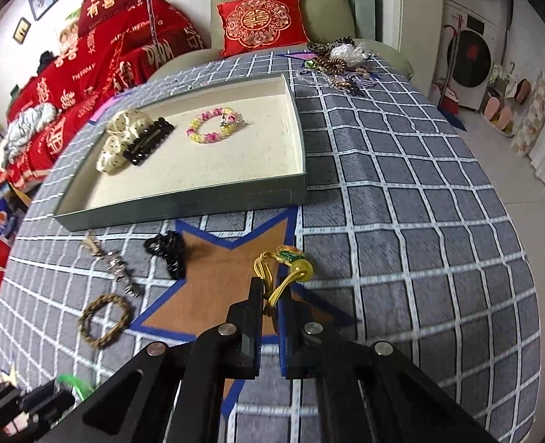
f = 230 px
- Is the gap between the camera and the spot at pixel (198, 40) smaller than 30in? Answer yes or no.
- no
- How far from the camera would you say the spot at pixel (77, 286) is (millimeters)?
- The camera is 164mm from the spot at pixel (77, 286).
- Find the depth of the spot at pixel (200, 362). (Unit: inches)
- About 2.3in.
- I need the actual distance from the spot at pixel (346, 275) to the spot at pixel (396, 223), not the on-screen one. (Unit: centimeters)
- 6.2cm
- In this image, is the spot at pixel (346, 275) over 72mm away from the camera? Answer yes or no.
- yes
